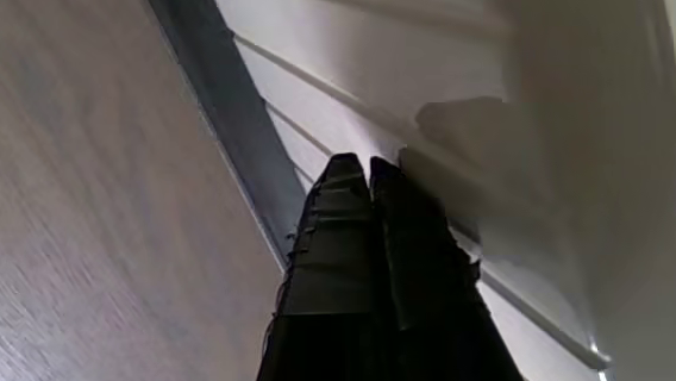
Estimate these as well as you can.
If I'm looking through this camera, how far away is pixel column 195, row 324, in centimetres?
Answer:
That's 54.2 centimetres.
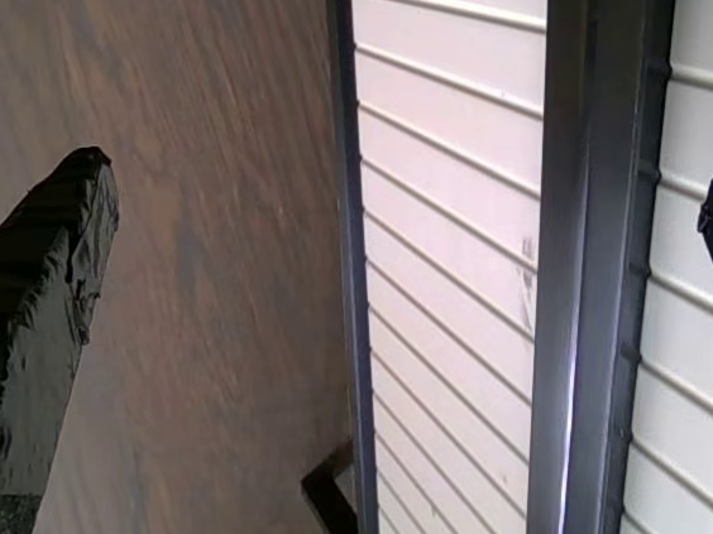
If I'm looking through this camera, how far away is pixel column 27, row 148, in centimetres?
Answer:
That's 37.2 centimetres.
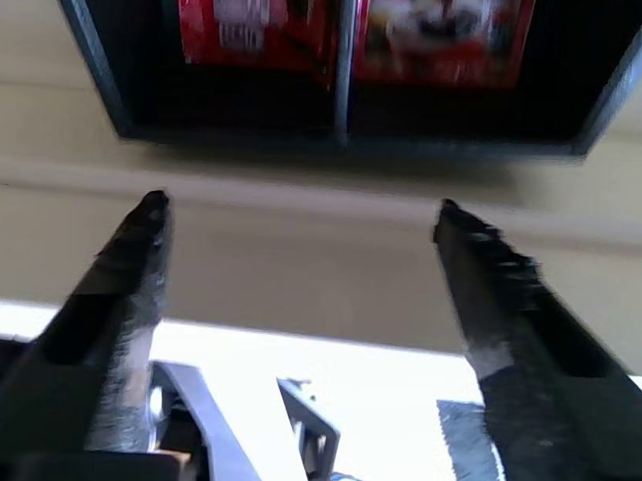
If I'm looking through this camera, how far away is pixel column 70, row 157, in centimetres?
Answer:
That's 20.6 centimetres.
